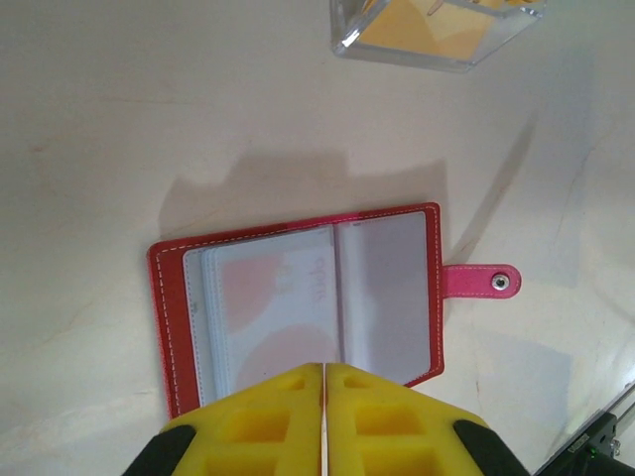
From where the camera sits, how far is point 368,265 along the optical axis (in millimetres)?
194

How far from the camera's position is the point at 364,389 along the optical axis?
3.01 inches

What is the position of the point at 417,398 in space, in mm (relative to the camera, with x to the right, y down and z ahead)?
(19, 30, 73)

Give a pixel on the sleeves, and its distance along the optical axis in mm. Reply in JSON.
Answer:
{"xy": [382, 289], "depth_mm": 201}

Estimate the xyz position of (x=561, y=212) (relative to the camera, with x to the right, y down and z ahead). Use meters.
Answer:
(0.208, -0.021, 0.331)

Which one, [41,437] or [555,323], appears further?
[555,323]

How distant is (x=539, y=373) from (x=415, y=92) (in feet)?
0.90

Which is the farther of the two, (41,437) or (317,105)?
(317,105)

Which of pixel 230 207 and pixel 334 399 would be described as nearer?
pixel 334 399

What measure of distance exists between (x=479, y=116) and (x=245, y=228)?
0.17 metres

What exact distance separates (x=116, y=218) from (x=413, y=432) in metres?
0.11

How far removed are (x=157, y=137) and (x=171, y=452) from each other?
0.11m

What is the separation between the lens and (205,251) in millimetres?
143

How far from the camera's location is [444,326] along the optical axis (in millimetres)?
250

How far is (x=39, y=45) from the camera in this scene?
0.11 m

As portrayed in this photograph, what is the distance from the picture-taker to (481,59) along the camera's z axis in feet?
0.75

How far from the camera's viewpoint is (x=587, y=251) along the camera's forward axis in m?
0.38

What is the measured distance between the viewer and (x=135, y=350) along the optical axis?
0.14 meters
